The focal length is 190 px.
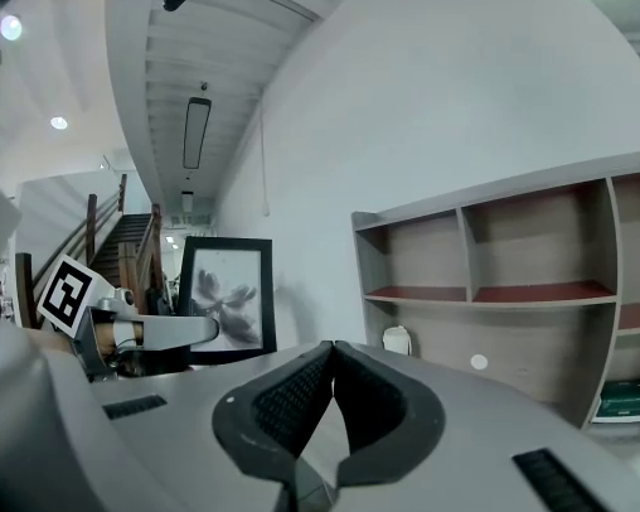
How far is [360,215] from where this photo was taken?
1.946ft

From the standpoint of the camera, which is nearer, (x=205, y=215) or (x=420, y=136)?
(x=420, y=136)

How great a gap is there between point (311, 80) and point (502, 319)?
1.406 metres

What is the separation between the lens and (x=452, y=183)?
1.412 feet

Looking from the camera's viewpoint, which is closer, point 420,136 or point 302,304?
point 420,136

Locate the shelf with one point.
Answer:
(532, 293)

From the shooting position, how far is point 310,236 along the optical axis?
1.003m

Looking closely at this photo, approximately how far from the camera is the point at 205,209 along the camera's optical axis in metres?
4.088

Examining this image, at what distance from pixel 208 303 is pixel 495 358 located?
666 millimetres

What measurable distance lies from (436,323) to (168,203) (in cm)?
498.5

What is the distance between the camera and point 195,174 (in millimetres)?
2756

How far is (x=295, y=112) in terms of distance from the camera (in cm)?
102.3

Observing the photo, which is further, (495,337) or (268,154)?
(268,154)

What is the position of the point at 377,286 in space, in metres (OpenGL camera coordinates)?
(0.190, -0.104, -0.612)

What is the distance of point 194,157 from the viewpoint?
1.818m

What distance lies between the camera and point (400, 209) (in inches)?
22.61

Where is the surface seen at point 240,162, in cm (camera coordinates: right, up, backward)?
(-97.5, 111.6, -205.9)

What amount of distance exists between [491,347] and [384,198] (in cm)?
56.7
